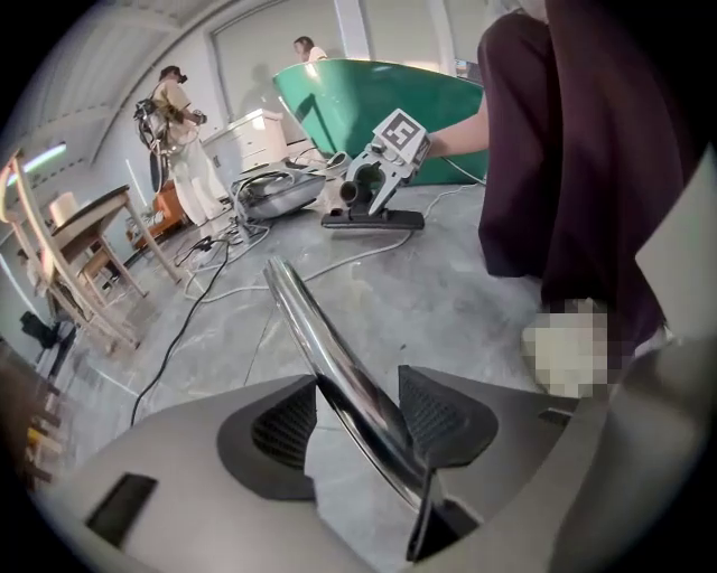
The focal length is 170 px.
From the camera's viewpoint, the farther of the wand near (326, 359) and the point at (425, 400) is the wand near (326, 359).
